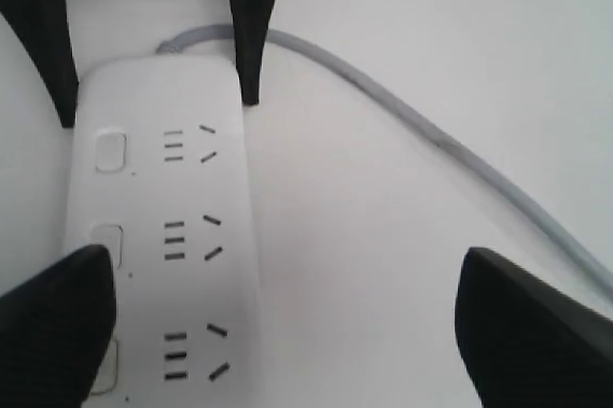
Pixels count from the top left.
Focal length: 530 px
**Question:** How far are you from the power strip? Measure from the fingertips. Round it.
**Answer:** 11 cm.

